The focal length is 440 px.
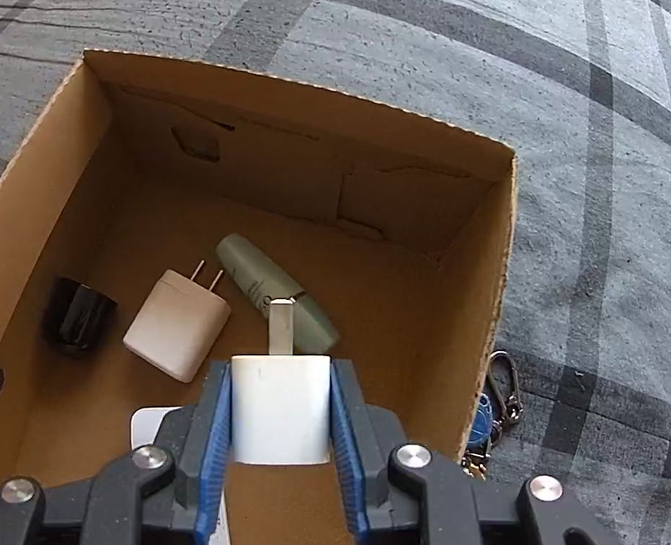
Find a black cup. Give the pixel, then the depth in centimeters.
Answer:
(77, 317), 21.6 centimeters

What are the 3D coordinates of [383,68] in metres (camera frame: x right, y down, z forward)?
(0.041, -0.159, 0.322)

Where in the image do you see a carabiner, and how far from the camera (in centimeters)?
(502, 399), 24.9 centimeters

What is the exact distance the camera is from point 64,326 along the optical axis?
0.212m

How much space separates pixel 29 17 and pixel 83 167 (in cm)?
32.8

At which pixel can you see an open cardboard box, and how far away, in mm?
(1,220), 157 mm

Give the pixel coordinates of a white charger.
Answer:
(176, 324)

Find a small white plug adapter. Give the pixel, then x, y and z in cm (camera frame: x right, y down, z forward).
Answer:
[281,408], at (-1.2, 3.3, 10.3)

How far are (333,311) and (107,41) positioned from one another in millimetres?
314

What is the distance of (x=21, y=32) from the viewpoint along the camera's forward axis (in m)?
0.328

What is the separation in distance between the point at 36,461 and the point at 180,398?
10.9 cm

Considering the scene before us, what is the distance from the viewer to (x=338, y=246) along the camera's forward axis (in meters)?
0.272

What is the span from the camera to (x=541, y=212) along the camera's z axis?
29.3 centimetres

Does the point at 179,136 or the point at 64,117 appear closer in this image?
the point at 64,117

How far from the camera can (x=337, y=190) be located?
9.39 inches

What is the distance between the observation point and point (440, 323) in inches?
9.15

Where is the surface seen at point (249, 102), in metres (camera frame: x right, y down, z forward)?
(-0.038, -0.077, 0.189)

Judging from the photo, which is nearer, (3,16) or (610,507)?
(610,507)

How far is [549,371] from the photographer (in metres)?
0.258

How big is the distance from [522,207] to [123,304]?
0.273 meters

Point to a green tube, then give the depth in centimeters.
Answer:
[261,282], 23.8 centimeters

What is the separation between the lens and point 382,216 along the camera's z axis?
0.252 m
